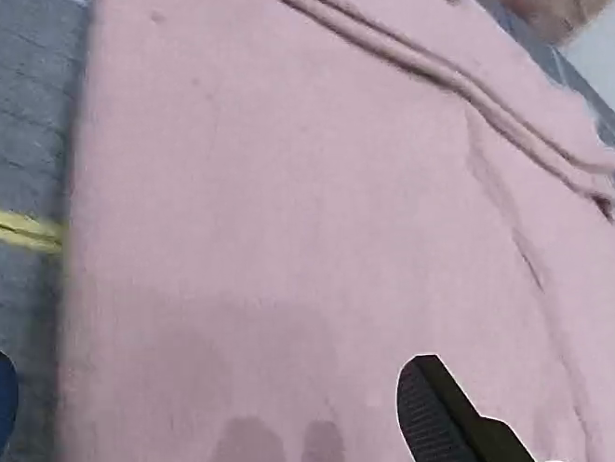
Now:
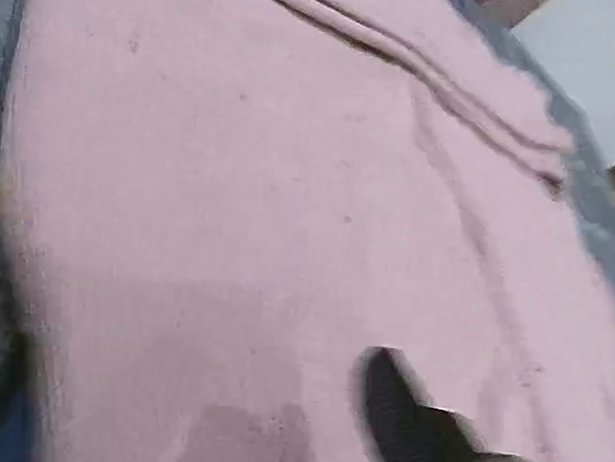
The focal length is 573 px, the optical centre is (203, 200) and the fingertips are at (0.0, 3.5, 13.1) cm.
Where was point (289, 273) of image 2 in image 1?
[345, 301]
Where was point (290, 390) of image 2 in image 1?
[338, 409]
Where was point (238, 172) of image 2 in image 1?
[299, 204]
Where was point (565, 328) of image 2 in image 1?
[614, 349]
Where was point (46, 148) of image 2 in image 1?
[109, 184]
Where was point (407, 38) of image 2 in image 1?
[458, 63]
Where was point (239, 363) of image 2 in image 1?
[291, 387]
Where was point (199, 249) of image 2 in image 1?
[261, 282]
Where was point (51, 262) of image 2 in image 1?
[113, 297]
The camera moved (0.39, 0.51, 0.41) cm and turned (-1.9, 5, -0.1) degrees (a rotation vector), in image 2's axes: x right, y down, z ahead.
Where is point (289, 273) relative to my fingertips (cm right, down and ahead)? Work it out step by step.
Same point in image 1: (345, 301)
Lens distortion: too large to triangulate
Depth ≈ 17.6 cm
Right of the camera = (x − centre x) × depth ÷ focal length = (289 − 203) × 17.6 ÷ 573 = 2.6 cm
Down from the camera = (y − centre y) × depth ÷ focal length = (273 − 200) × 17.6 ÷ 573 = 2.2 cm
From the fingertips = (right, down, depth) − fingertips = (2.6, 2.2, 17.6) − (0.0, 3.5, 13.1) = (2.6, -1.3, 4.5) cm
If I closed now, would that point be between the fingertips? no
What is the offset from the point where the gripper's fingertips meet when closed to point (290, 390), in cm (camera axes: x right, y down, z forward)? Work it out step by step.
Same point in image 1: (338, 409)
Lens distortion: too large to triangulate
Depth ≈ 15.0 cm
Right of the camera ≈ 2.4 cm
Down from the camera ≈ 5.2 cm
From the fingertips = (right, down, depth) − fingertips = (2.4, 5.2, 15.0) − (0.0, 3.5, 13.1) = (2.4, 1.7, 1.9) cm
If I closed now, would that point be between the fingertips? no
